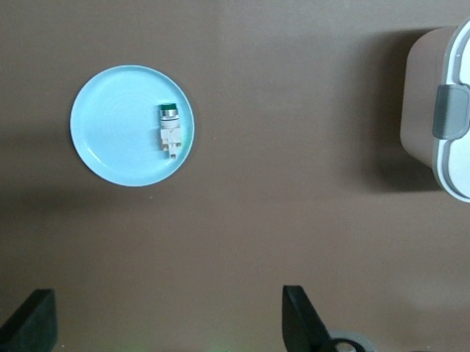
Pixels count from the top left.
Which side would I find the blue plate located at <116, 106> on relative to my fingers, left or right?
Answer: left
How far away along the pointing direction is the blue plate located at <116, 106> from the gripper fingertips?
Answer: 42.5 cm
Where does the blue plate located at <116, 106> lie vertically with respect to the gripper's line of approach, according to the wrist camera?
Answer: up: 9.2 cm
